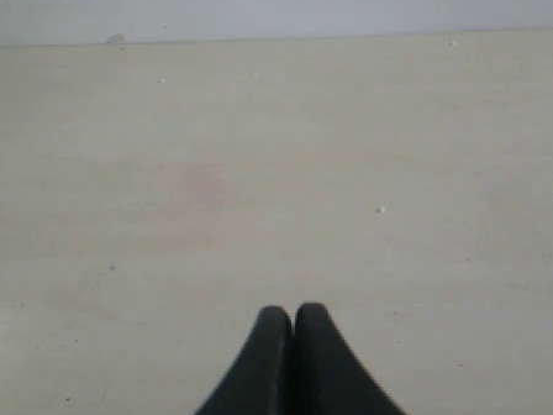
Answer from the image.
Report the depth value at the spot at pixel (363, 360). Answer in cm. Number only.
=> 30.7
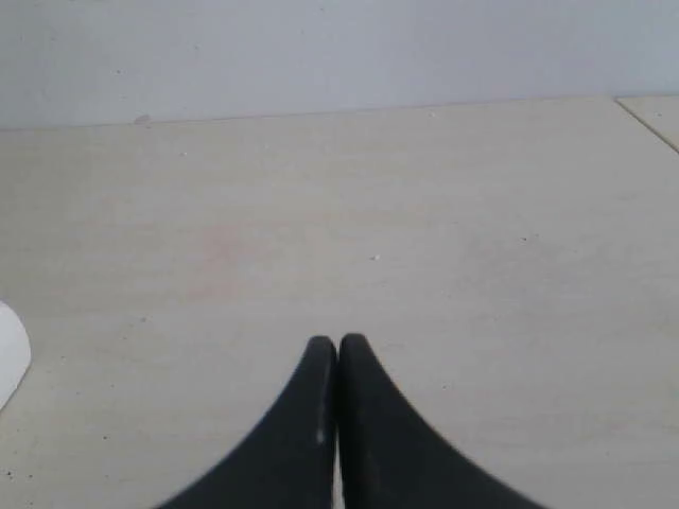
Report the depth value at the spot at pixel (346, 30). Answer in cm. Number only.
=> 58.4
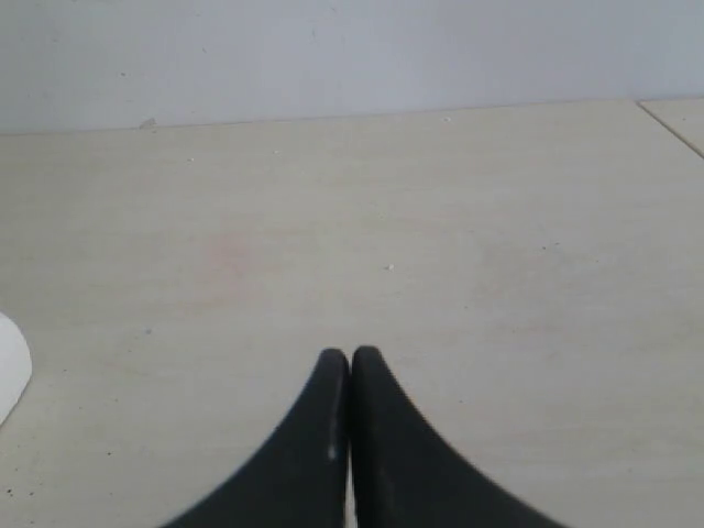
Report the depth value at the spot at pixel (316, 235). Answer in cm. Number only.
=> 44.4
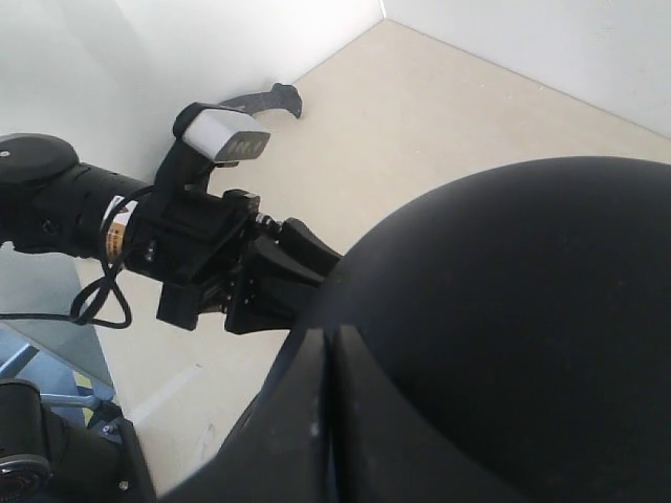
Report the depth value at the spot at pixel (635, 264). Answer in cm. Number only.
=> 9.9
